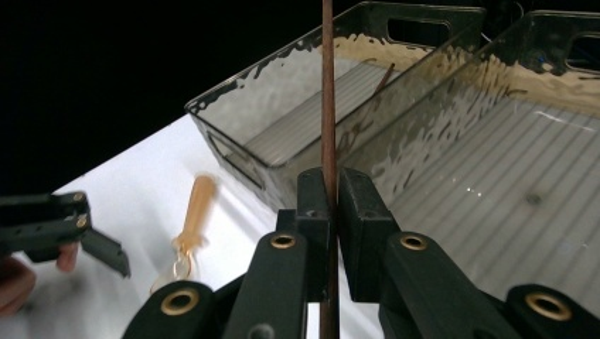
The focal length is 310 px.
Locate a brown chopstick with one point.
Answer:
(326, 85)

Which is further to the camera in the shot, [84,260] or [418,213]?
[84,260]

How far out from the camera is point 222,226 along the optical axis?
0.907ft

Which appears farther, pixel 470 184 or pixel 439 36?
pixel 439 36

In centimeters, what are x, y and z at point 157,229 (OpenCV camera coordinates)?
(-13.6, 5.8, 29.3)

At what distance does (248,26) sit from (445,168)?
0.60 meters

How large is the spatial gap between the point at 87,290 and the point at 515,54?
1.421ft

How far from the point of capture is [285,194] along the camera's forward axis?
213 mm

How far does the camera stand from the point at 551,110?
274mm

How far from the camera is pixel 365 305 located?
19.5 centimetres

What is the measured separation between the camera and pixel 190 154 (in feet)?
1.21

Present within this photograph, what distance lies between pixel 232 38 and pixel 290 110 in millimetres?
389

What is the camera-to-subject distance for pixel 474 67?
23.6cm

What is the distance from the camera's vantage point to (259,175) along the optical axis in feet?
0.76

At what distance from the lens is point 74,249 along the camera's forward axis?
0.22m

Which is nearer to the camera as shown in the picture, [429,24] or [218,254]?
[218,254]

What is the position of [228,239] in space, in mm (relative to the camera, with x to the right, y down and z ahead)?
(-61, 60, 264)

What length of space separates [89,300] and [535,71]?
1.447 feet
